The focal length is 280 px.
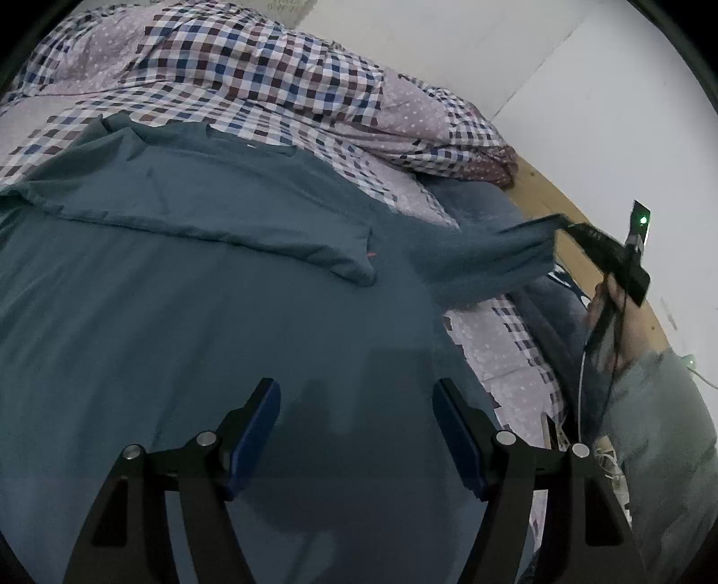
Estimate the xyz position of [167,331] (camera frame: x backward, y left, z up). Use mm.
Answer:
(-143, 120, -14)

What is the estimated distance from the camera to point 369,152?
2.226 ft

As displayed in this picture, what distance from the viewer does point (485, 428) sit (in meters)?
0.074

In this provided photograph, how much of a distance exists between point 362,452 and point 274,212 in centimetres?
23.7

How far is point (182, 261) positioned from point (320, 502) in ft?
0.643

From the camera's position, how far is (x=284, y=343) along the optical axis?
0.632 ft

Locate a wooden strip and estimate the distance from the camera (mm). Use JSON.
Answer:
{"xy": [538, 189], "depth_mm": 847}

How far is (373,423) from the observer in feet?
0.638

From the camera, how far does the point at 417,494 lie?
0.564ft

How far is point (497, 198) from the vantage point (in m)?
0.814

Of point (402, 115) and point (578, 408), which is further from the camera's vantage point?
point (402, 115)

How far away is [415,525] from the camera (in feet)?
0.503

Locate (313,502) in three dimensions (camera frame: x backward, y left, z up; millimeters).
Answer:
(-133, 26, -115)

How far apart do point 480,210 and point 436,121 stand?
32.0 centimetres

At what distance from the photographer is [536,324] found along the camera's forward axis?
56.1cm

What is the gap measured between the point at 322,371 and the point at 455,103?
38.85 inches

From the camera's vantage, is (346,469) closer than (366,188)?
Yes

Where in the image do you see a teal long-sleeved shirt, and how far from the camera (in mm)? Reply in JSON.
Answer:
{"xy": [202, 324], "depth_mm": 162}

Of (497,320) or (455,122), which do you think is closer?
(497,320)
